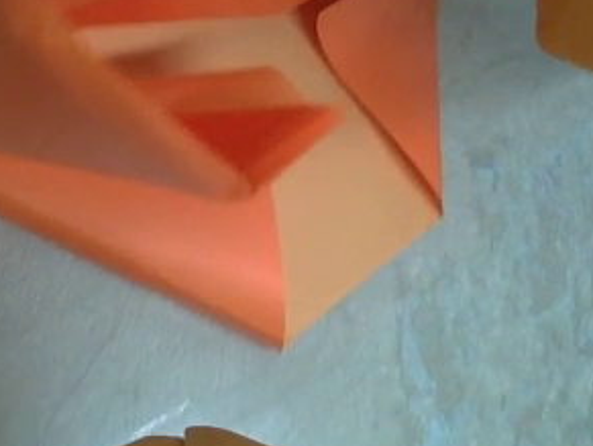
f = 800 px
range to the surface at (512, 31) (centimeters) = 21
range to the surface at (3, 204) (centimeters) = 11
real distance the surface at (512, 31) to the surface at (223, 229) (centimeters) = 11
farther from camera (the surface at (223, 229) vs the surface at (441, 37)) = surface at (441, 37)
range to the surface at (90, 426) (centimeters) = 12
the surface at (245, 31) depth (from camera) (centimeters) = 15
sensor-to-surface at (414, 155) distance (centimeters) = 17
